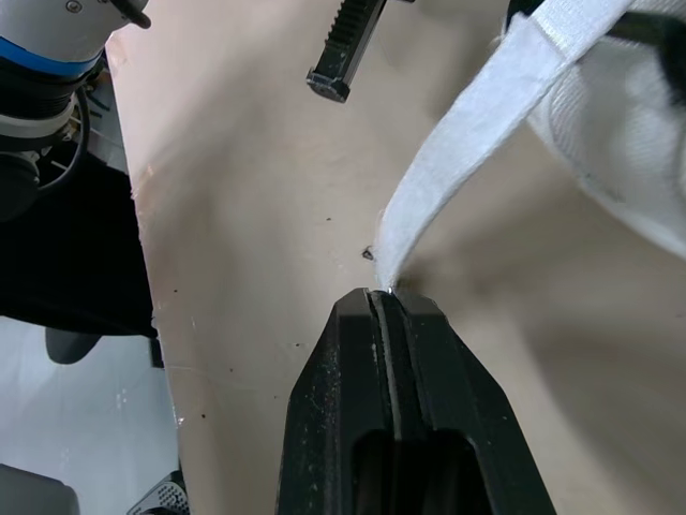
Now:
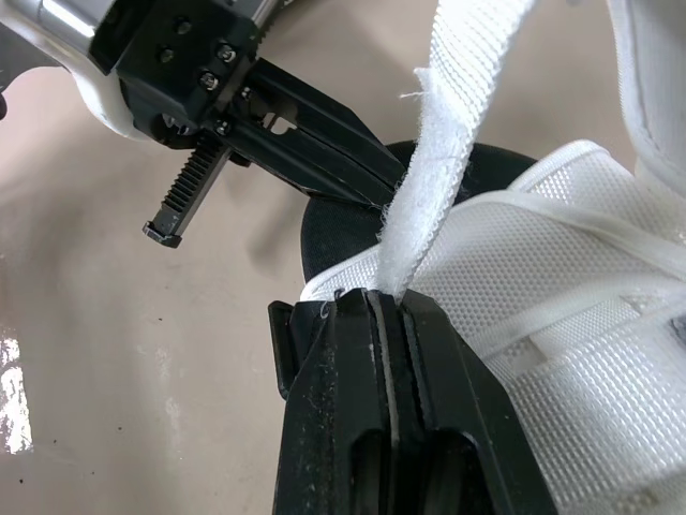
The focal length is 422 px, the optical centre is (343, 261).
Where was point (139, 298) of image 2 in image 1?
[300, 208]
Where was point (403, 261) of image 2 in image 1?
moved
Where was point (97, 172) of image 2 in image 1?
[237, 107]
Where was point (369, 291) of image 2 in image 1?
on the gripper
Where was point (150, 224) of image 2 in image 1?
[315, 70]
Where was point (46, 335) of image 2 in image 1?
[208, 270]
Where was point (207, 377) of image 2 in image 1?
hidden
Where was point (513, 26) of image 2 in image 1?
out of view
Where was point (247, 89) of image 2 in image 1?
out of view
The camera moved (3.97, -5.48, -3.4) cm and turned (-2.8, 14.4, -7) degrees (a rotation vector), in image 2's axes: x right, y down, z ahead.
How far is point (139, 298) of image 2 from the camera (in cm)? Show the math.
In image 1: (300, 208)
Lens distortion: small
Corrected for the turn = (300, 208) rotated by (2.8, -14.4, 7) degrees = (196, 171)
Disparity in y = 171 − 298 = -127 px
Pixels from centre = 171 − 261 = -90 px
Depth = (focal length × move down − pixels from centre × move ahead) / disparity = (422 × (-5.48) − (-90) × (-3.4)) / (-127) = (-2312.56 − 306) / (-127) = -2618.56 / (-127) = 20.6 cm
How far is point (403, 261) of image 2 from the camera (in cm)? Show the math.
In image 1: it moved, so can't triangulate
Depth ≈ 8.4 cm
